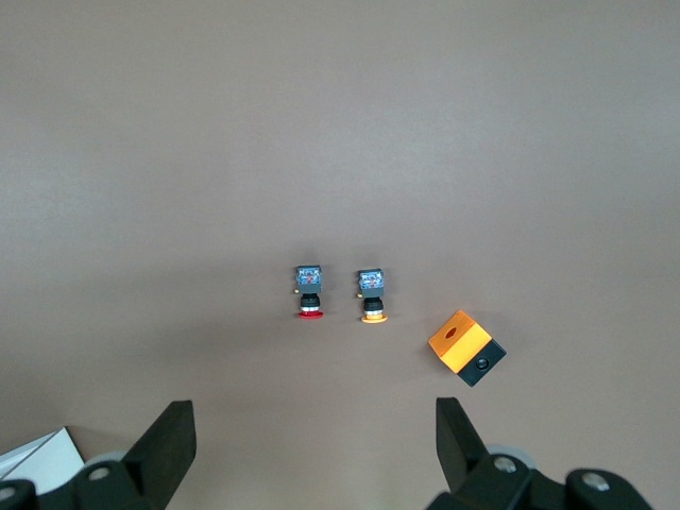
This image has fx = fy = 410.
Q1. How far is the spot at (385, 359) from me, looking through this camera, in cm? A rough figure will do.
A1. 65 cm

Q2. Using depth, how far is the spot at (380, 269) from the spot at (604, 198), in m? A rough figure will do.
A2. 0.36 m

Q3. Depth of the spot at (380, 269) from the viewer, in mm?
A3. 616 mm

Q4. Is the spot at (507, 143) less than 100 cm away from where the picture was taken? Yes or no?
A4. yes

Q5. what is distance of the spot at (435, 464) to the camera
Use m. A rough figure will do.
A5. 0.67 m

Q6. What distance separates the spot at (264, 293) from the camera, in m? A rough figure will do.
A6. 0.63 m

